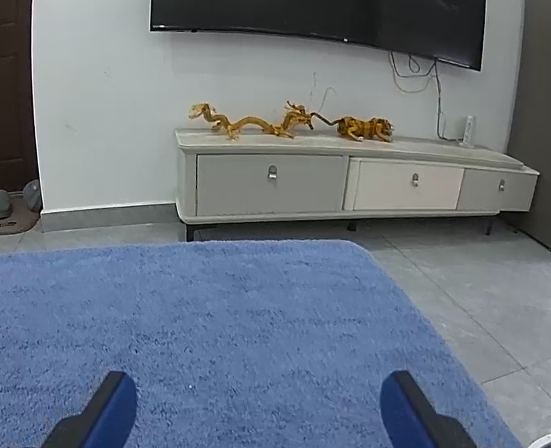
Question: For this image, determine the depth of the surface at (393,76). Round it.
Answer: ~1.8 meters.

Question: Could you tell me how far apart the blue fluffy cloth seen at (159,405) and the surface at (481,63) really are? Round it.
Answer: ~2.2 meters.

Question: What's the distance to the blue fluffy cloth seen at (159,405) from the camera position? Round it.
Answer: ~0.3 meters.

Question: Which is further into the scene, the surface at (317,196) or the surface at (446,122)?
Answer: The surface at (446,122).

Question: Can you tell if the surface at (428,56) is more than 4 meters away from the camera?
Answer: No.

Question: At what distance from the camera does the surface at (237,197) appear? Round it.
Answer: ~1.5 meters.

Question: Quick one: depth of the surface at (90,336)? Round it.
Answer: ~0.3 meters.

Question: Range to the surface at (481,63)? Round it.
Answer: ~1.9 meters.

